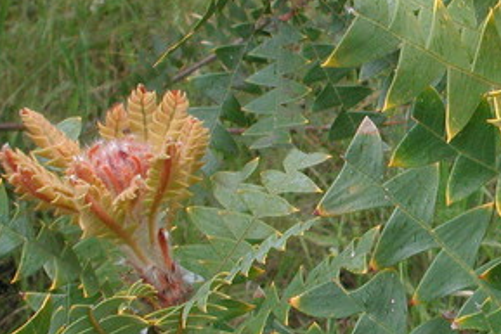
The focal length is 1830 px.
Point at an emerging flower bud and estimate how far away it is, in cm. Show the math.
Position in the image: (118, 179)
Opposite edges: (21, 116), (172, 211)
Span in the image = sqrt((172 - 21)^2 + (211 - 116)^2) = 178 px
Physical span ≈ 8.1 cm
Distance from the camera = focal length * physical span / span in the image = 1830 * 8.1 / 178 = 83.3 cm
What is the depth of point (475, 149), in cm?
75.8
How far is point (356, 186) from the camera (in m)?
0.770
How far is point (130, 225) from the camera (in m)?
0.833
